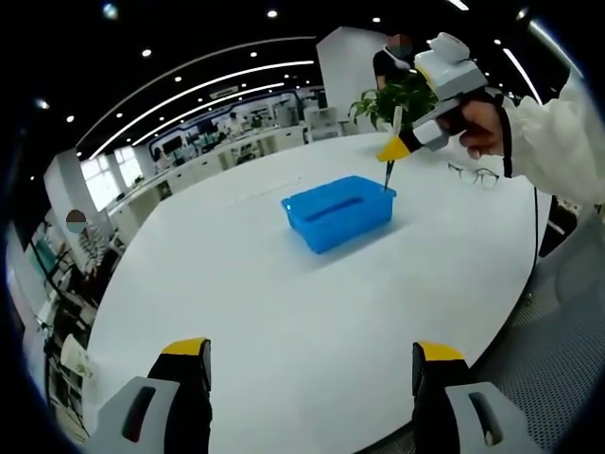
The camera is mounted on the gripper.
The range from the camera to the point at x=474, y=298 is 0.179 m.
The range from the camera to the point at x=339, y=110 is 2.819 m.
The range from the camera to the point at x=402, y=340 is 0.170 m.
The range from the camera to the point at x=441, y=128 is 0.150 m.
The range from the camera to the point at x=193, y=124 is 3.937 m.
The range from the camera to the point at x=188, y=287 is 0.286 m.
